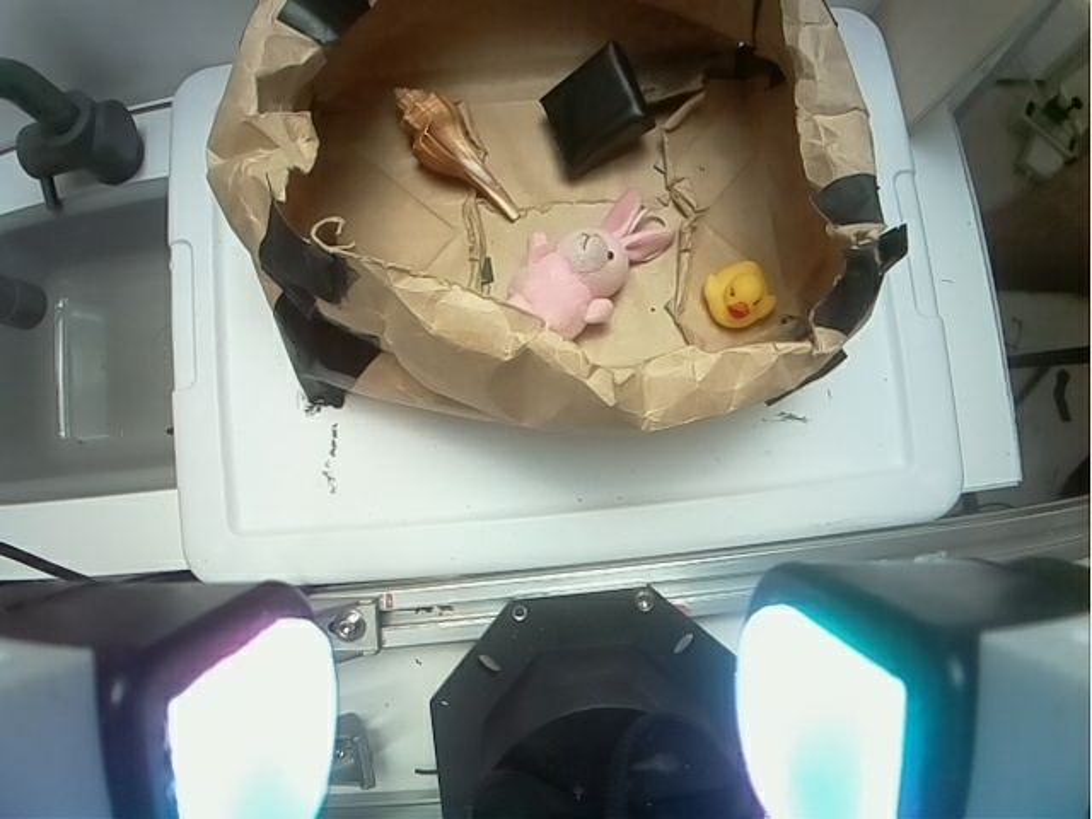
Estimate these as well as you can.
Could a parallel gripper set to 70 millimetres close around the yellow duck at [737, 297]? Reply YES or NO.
YES
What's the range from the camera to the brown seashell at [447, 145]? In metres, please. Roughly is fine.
The camera is 0.29 metres from the brown seashell at [447, 145].
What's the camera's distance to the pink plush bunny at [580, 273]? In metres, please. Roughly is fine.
Around 0.27 metres.
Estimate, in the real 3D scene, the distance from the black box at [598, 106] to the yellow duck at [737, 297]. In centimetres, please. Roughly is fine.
Straight line: 12 centimetres.
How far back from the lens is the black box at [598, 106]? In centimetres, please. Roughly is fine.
Roughly 28 centimetres from the viewpoint.
